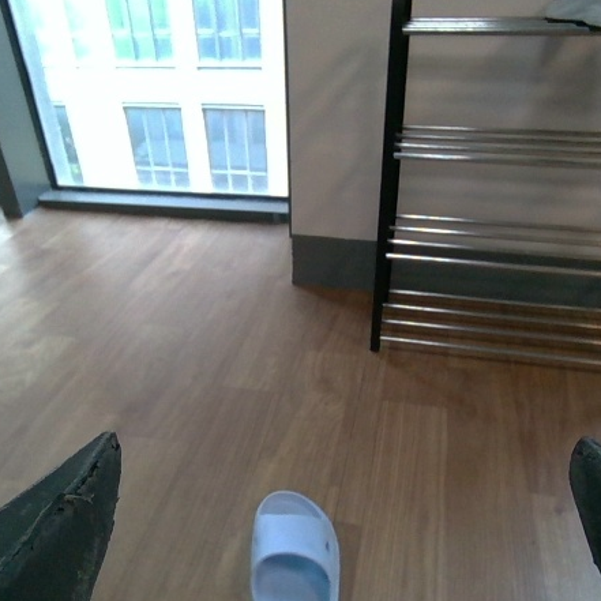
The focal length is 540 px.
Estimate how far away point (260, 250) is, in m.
1.410
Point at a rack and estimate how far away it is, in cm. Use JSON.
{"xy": [427, 319], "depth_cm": 112.0}
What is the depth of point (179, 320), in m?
1.110
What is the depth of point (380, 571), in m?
0.639
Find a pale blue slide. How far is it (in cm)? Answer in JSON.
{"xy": [296, 553], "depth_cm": 60.8}
